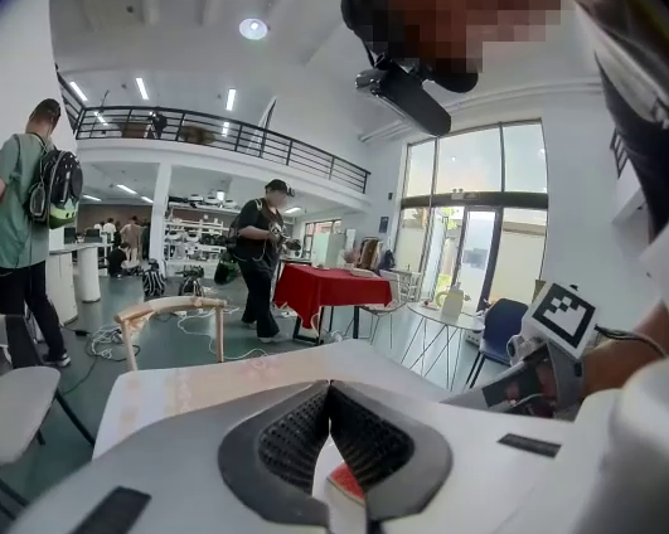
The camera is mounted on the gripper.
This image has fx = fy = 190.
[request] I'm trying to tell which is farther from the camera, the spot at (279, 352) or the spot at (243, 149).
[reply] the spot at (243, 149)
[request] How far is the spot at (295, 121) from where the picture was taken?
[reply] around 467 cm
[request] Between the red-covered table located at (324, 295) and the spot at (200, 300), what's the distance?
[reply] around 78 cm
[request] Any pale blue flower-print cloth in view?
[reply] no
